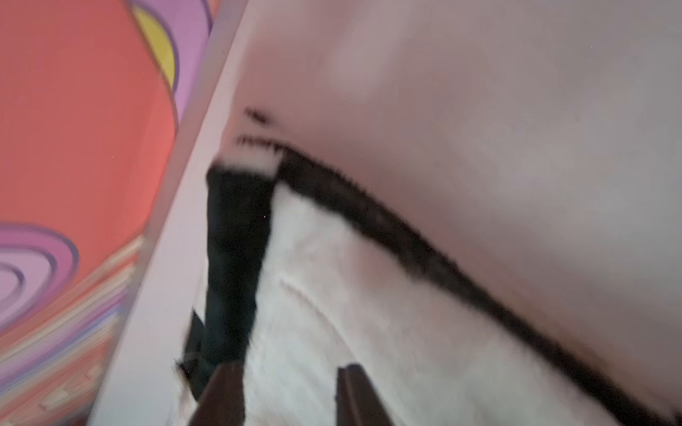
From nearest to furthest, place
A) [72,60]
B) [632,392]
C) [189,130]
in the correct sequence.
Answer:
[632,392] → [72,60] → [189,130]

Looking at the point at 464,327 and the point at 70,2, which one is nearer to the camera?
the point at 464,327

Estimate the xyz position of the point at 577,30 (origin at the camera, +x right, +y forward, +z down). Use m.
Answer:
(0.063, 0.099, -0.046)

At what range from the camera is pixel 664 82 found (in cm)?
9.2

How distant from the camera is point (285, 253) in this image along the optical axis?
5.91 inches

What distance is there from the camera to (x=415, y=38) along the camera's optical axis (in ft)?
0.401

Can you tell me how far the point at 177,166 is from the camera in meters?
0.239

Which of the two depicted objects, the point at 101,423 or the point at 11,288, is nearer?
the point at 11,288

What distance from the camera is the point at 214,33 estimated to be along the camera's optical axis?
187 millimetres

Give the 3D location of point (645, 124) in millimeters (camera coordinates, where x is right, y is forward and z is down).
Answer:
(76, 96, -21)

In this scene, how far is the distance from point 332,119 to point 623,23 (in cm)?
9.4

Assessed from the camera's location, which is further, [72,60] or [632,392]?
[72,60]

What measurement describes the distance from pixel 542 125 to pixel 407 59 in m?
0.047

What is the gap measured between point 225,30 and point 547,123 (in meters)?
0.155

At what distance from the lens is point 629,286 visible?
0.108 meters

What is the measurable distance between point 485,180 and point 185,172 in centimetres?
18.5

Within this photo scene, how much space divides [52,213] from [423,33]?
0.852 feet

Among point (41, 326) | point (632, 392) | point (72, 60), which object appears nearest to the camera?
point (632, 392)

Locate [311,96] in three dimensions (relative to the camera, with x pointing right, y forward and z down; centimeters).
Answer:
(-1.4, 15.3, -4.8)

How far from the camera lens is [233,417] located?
0.256 feet

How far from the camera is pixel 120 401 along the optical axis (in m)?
0.413

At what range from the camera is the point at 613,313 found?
0.112 metres

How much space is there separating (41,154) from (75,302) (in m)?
0.188
